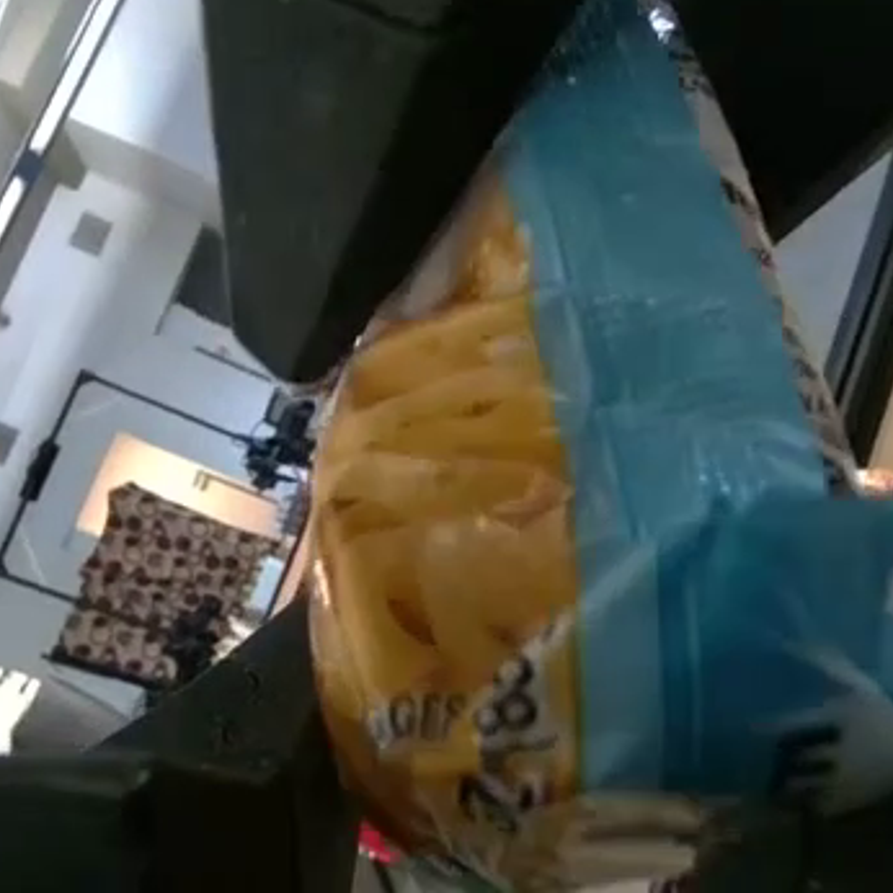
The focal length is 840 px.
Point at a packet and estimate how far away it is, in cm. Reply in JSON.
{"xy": [625, 651], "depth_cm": 5.4}
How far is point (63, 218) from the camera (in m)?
4.102
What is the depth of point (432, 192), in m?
0.067
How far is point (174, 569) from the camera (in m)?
3.670
